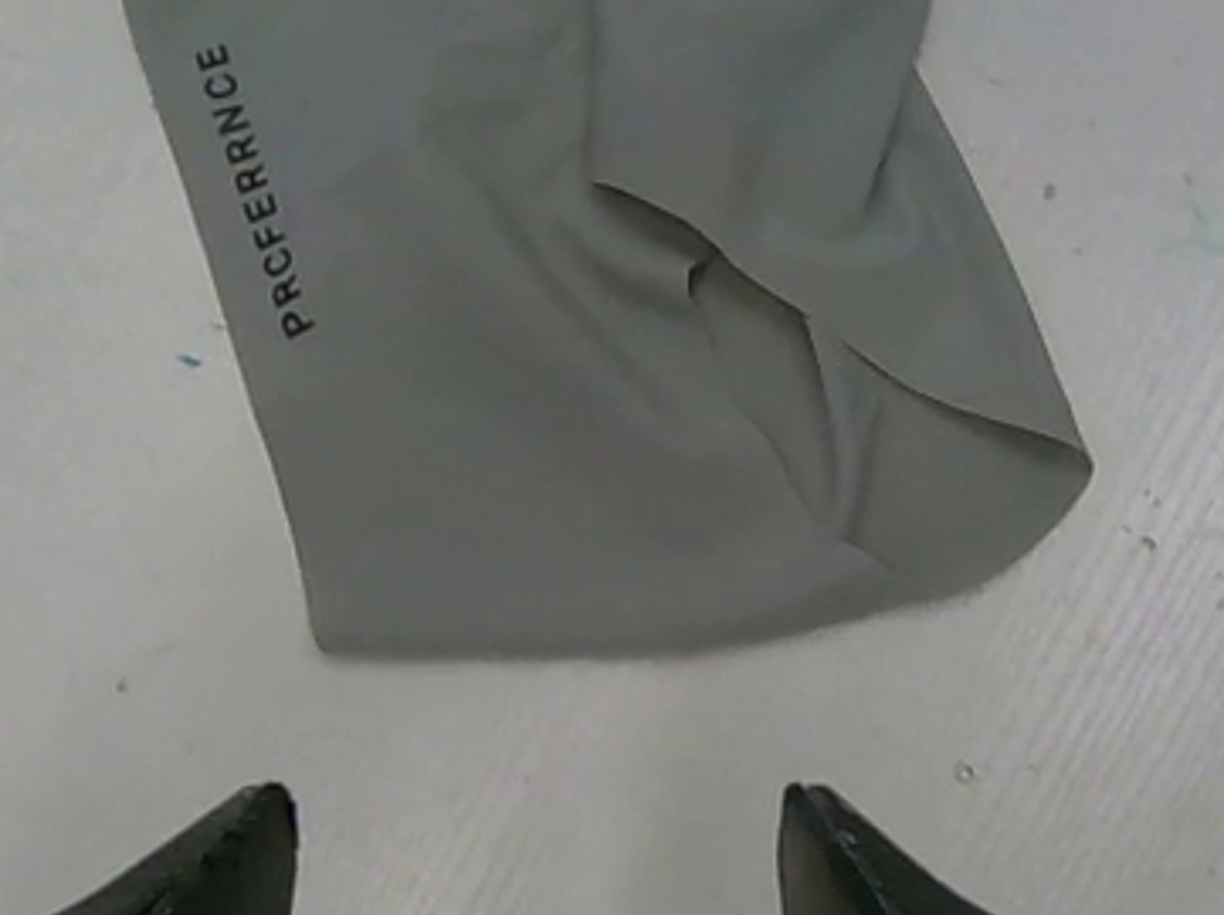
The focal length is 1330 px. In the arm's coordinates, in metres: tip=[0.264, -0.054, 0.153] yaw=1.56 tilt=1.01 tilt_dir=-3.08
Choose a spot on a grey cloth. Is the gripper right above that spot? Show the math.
Grey cloth: at (628, 310)
Spot straight below the gripper: (642, 815)
Error right in the image: about -0.003 m
Error up in the image: about 0.115 m
Image right, in the arm's axes = (cos(yaw), sin(yaw)) = (cos(1.56), sin(1.56)) = (0.011, 1.000)
Image up, in the arm's axes = (-sin(yaw), cos(yaw)) = (-1.000, 0.011)
Move = error right * image right + error up * image up = -0.003 * (0.011, 1.000) + 0.115 * (-1.000, 0.011) = (-0.115, -0.002) m
Goal = tip + move = (0.264, -0.054) + (-0.115, -0.002) = (0.149, -0.056) m
Distance to move = sqrt((-0.115)^2 + (-0.002)^2) = 0.115 m
Lined up (within 0.02 m)? 0.115 >= 0.02, so no
